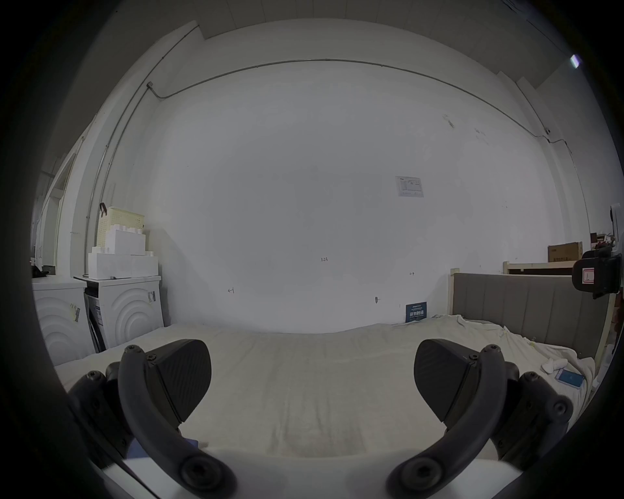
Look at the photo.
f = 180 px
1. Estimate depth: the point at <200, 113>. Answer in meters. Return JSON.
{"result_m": 1.29}
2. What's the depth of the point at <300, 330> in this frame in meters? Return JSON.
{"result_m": 1.15}
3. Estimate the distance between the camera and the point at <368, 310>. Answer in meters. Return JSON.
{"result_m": 1.15}
